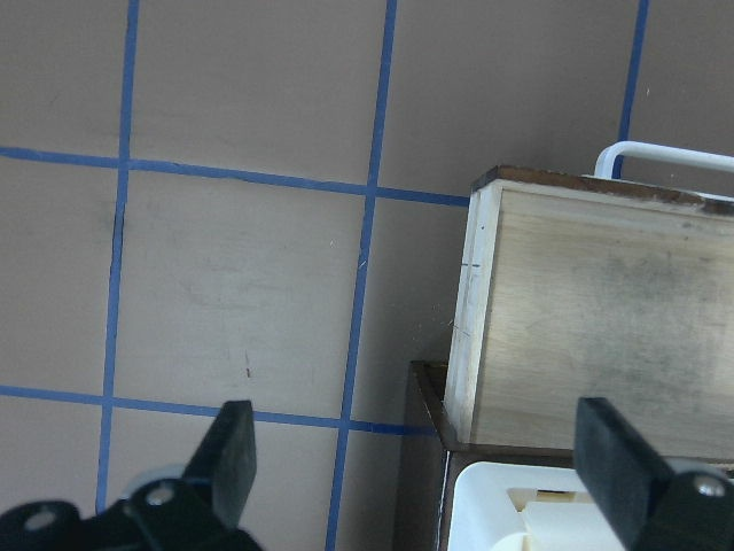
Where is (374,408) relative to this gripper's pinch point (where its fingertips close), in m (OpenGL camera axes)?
(-0.013, -0.098, -0.388)

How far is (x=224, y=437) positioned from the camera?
122 millimetres

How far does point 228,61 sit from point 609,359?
0.429 m

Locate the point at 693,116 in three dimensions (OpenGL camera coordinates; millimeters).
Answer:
(314, 156, -529)

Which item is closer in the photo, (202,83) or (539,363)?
(539,363)

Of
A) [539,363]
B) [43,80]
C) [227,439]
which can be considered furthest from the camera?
[43,80]

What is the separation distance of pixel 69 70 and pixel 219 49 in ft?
0.468

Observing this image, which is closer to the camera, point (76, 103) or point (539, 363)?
point (539, 363)

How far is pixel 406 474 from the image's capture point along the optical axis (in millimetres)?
499

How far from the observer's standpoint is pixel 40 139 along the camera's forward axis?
50.9cm

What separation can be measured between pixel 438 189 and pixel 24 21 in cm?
42.0

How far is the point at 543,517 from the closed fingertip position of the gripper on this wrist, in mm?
165

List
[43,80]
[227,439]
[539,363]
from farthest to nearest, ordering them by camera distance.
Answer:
[43,80] > [539,363] > [227,439]

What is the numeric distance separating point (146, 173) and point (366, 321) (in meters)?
0.257

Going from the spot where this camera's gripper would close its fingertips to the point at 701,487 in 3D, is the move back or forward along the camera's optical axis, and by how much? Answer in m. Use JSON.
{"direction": "back", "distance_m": 0.063}

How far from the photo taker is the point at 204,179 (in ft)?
1.699

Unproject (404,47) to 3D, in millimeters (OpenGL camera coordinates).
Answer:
(27, 216, -512)

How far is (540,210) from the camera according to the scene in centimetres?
39.3

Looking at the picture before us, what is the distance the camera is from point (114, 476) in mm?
545

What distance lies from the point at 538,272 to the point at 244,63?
33.2 cm

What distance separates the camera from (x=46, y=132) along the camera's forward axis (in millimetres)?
509

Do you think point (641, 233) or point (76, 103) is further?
point (76, 103)

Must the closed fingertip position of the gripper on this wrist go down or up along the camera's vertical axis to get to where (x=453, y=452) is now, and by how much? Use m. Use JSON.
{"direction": "down", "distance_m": 0.072}

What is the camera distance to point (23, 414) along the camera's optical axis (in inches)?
21.11

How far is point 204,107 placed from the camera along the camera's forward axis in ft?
1.677

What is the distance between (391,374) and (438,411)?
14.8 centimetres

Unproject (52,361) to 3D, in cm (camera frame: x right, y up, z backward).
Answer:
(-32.1, -8.6, -53.1)
